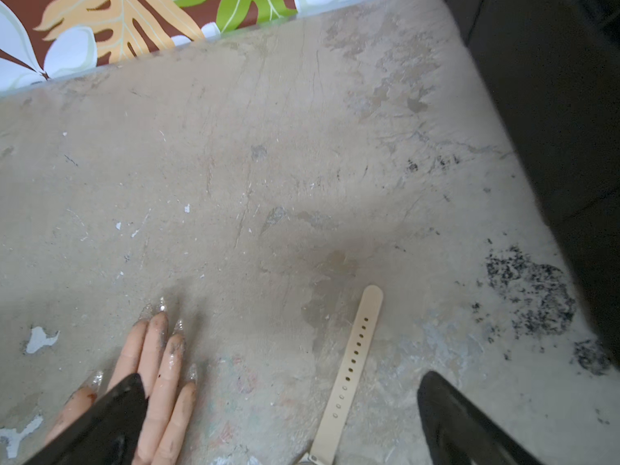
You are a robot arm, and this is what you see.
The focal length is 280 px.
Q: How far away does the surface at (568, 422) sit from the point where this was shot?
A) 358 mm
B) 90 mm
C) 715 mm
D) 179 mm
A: D
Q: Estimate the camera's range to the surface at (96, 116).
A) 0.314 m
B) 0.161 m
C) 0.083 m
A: A
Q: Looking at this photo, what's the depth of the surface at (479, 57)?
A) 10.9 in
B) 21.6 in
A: A
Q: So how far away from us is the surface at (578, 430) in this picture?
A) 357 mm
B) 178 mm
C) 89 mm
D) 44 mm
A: B
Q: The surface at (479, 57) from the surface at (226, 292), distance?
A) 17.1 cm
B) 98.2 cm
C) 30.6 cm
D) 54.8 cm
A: C
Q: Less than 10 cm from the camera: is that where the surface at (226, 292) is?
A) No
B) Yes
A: A
